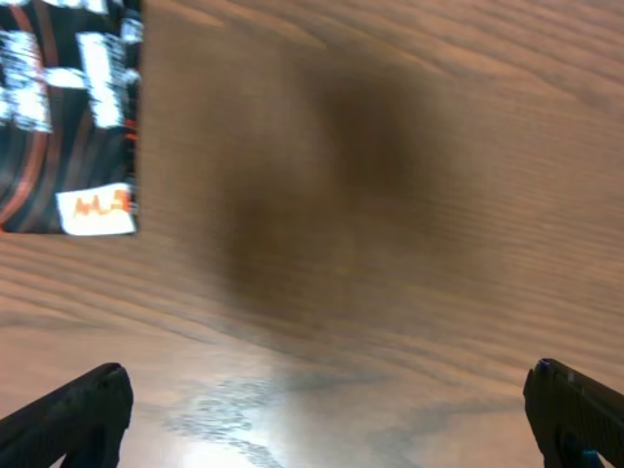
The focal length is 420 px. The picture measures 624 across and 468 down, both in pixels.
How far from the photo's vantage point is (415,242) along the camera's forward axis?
0.236 m

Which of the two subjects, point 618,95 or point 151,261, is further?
point 618,95

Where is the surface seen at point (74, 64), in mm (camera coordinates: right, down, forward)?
(-122, -87, 220)

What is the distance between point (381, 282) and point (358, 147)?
0.258 ft

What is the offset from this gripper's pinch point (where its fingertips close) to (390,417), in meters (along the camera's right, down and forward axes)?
(0.039, 0.063, 0.125)

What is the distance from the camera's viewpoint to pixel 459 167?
0.245 metres

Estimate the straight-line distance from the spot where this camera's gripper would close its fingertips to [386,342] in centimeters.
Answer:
13.9

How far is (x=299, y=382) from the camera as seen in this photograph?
22.2 cm

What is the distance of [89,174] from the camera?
0.219m

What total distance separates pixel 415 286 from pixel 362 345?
0.044 metres

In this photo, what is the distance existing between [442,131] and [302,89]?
0.285 feet

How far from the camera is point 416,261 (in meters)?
0.235

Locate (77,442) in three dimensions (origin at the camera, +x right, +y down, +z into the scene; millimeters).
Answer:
(-43, 38, 79)

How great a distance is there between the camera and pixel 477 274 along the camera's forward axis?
235 mm

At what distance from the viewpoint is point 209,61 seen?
0.248 metres

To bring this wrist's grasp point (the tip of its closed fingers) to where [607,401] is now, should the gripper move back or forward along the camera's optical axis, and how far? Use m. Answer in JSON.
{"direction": "back", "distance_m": 0.026}

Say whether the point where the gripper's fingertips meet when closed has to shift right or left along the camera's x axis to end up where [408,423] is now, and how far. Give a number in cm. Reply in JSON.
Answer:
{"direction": "right", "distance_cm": 4.8}

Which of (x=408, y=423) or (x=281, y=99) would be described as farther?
(x=281, y=99)

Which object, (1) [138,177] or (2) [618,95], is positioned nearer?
(1) [138,177]

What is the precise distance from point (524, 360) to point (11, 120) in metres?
0.289

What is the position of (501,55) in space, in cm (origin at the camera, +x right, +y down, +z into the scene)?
(11.8, -11.2, 25.8)

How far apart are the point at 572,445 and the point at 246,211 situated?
0.610 ft

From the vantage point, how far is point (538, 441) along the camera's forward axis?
89 millimetres

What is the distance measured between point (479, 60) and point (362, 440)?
23.2 centimetres

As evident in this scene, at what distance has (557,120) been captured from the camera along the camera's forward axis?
25.2cm
